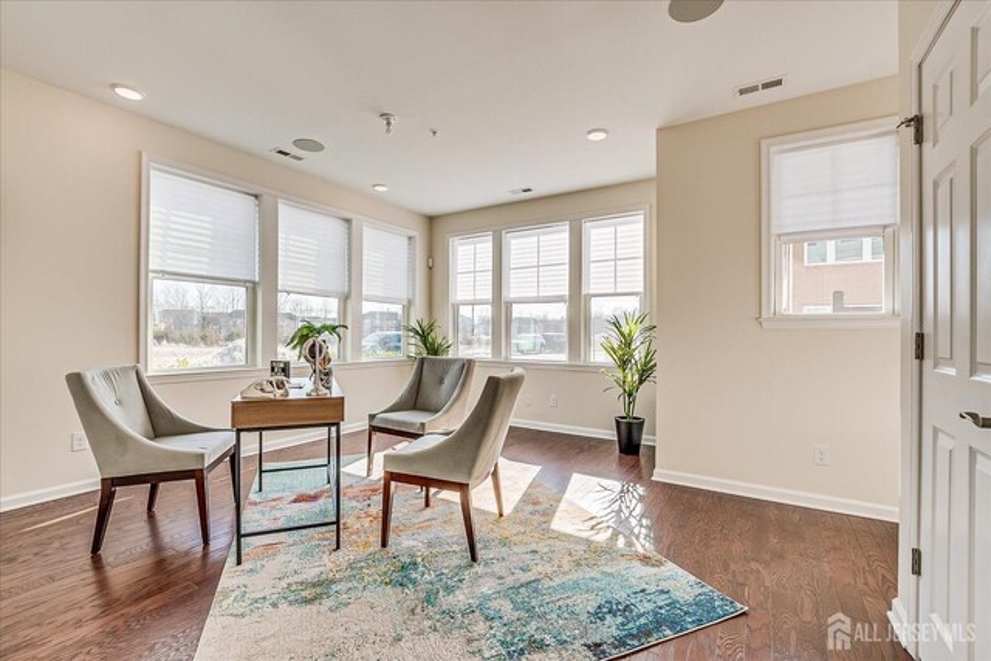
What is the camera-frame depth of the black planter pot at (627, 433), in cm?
407.4
